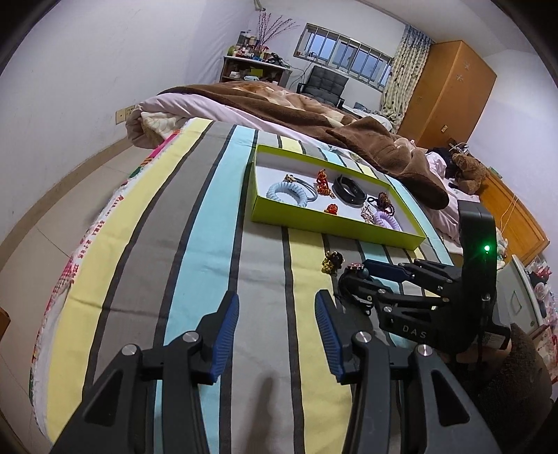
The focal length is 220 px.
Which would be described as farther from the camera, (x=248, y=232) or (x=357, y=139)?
(x=357, y=139)

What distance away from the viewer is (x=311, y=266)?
0.220 m

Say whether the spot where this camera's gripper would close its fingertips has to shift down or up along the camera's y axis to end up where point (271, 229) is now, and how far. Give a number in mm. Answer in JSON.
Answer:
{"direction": "up", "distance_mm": 47}

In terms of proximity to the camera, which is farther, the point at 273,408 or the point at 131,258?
the point at 131,258

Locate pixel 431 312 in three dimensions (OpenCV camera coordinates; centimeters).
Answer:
(12.3, 5.7, 12.8)

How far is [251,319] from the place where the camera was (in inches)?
6.37

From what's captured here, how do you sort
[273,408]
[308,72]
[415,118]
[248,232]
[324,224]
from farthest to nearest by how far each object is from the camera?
[308,72], [415,118], [324,224], [248,232], [273,408]

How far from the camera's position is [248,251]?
208 mm

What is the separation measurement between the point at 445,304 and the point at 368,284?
78 mm

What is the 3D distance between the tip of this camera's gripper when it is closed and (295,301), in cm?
6.1

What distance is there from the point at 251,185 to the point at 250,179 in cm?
1.8

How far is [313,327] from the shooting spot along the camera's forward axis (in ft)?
0.565

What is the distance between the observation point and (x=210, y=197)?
0.244m

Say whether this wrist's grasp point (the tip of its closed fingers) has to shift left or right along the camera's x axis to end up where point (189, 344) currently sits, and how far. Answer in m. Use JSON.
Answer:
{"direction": "left", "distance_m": 0.033}

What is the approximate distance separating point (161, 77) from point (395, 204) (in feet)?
5.626

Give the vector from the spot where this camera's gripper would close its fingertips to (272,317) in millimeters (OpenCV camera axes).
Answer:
(-2, 28, 38)

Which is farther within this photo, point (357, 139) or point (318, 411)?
point (357, 139)

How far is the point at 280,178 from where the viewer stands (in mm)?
319

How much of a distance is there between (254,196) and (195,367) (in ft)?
0.637

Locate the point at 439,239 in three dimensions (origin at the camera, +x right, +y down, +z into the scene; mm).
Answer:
(358, -3, 366)

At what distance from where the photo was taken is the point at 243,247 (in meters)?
0.209

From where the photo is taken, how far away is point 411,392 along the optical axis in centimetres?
5.1

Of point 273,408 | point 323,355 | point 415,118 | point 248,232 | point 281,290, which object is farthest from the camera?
point 415,118

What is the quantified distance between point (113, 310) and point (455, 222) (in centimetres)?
103.6

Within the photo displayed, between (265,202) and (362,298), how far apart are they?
136mm

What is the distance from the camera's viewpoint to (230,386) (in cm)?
12.0

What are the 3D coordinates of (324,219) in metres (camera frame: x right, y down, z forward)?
(0.057, -0.024, 0.240)
